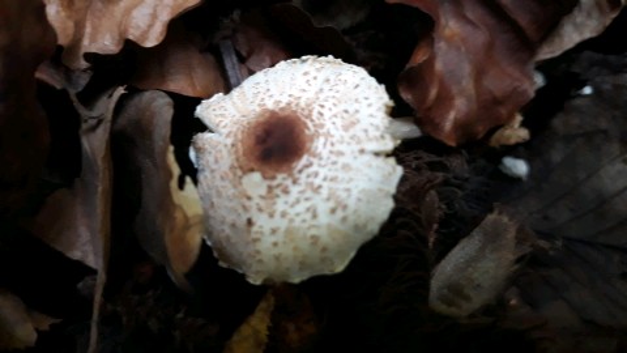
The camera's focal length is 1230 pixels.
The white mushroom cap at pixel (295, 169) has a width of 4.1 centimetres.
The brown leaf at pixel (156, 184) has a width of 1.1 centimetres.
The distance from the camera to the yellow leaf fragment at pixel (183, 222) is 20.4 centimetres.
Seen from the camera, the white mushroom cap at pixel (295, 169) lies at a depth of 21.0 centimetres.
